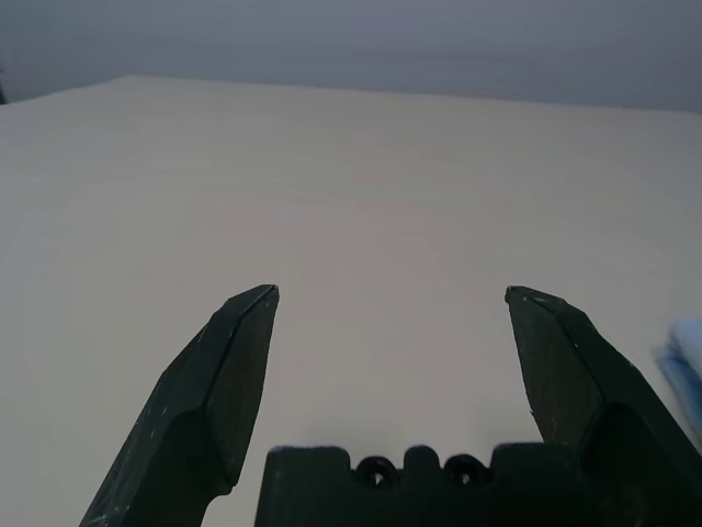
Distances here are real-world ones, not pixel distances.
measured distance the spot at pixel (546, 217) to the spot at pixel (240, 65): 64.1 cm
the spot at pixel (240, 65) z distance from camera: 81.0 cm
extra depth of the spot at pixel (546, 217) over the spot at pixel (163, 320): 14.4 cm
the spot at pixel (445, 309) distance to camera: 31.0 cm
